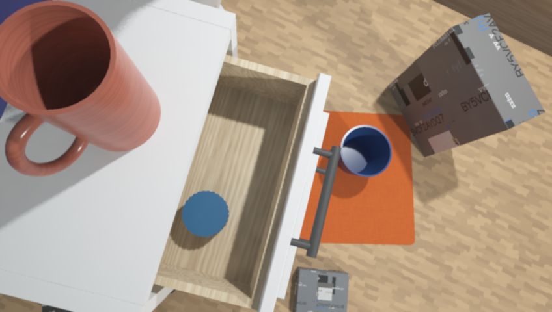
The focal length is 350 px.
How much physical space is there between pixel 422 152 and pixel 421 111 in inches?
3.62

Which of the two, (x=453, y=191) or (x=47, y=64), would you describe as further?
(x=453, y=191)

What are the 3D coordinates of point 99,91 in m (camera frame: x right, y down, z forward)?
(-0.099, -0.036, 0.195)

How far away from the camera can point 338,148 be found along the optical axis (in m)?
0.371

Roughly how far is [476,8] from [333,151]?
66.6cm

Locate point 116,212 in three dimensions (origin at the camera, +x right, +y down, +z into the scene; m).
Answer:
(-0.132, 0.047, 0.287)

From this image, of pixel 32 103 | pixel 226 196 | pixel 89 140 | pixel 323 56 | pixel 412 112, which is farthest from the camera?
pixel 323 56

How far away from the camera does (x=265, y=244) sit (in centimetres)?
32.7

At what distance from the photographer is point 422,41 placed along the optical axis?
71.5cm

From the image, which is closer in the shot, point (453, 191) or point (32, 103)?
point (32, 103)

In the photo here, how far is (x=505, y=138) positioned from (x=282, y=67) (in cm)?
46.7

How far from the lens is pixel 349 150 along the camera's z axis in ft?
2.151

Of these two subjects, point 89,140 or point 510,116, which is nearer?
point 89,140

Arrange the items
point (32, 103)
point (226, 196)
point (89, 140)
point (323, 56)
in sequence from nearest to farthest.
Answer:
point (32, 103) → point (89, 140) → point (226, 196) → point (323, 56)

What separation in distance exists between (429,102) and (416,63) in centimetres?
6.9

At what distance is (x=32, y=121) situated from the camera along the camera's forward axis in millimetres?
204

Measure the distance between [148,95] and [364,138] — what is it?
44.9 cm

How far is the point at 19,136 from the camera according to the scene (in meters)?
0.201

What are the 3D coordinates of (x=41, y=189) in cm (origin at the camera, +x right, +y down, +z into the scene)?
(-19.2, 2.8, 28.6)

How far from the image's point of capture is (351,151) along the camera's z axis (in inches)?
25.82

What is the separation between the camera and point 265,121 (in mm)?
418

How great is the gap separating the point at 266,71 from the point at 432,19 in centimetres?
53.8

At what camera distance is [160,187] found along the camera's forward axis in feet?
0.965
